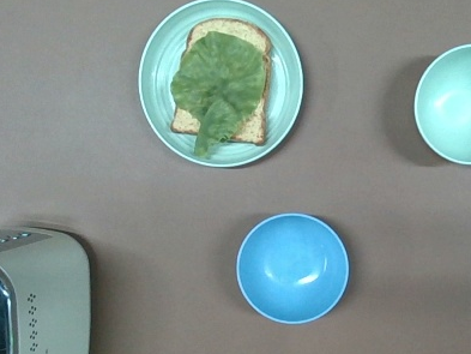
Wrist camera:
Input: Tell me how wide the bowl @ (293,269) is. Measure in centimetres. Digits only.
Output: 13.7
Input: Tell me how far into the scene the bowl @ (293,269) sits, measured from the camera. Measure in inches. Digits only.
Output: 24.0
